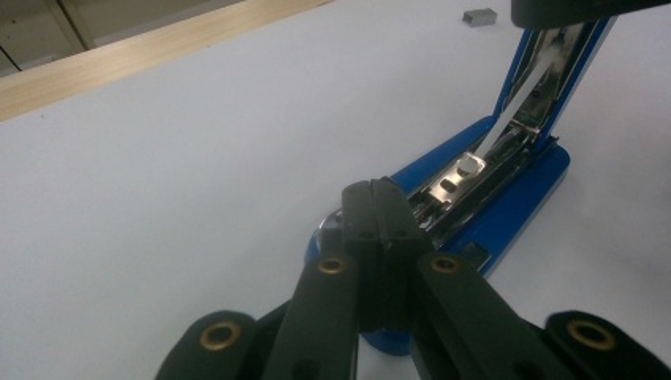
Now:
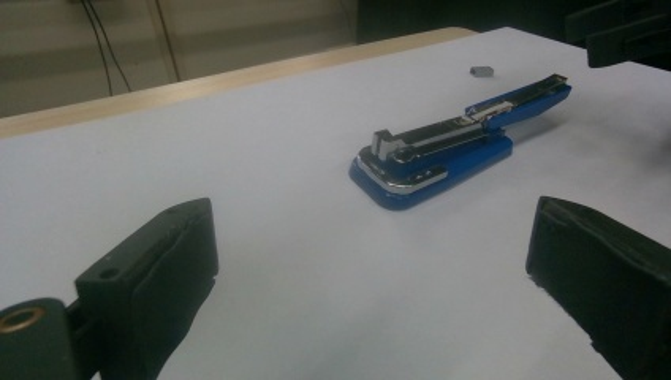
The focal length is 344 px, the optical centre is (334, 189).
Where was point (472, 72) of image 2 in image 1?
[466, 18]
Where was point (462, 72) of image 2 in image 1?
[453, 19]
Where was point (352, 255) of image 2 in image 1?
out of view
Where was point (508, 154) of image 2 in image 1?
[564, 177]
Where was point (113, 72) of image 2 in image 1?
out of view
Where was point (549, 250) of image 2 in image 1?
on the gripper
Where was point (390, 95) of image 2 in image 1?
[356, 73]
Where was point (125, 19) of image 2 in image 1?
out of view
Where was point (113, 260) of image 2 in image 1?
on the gripper
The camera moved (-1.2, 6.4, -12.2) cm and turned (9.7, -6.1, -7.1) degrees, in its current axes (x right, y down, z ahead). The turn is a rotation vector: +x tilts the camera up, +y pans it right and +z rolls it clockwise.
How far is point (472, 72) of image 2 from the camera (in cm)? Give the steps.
In image 1: (466, 18)
Lens distortion: small
With the camera's turn undone = (466, 18) rotated by (-9.7, 6.1, 7.1) degrees = (517, 98)
Shift in x = 517 - 472 = 45 px
Pixels from centre = 517 - 334 = 183 px
Depth = (focal length * move right - pixels from centre * move ahead) / shift = (344 * (-1.2) - 183 * (-12.2)) / 45 = (-412.8 - (-2232.6)) / 45 = 1819.8 / 45 = 40.4 cm
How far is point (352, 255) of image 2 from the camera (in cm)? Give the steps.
In image 1: out of view, so can't triangulate
Depth by eye: about 19.6 cm
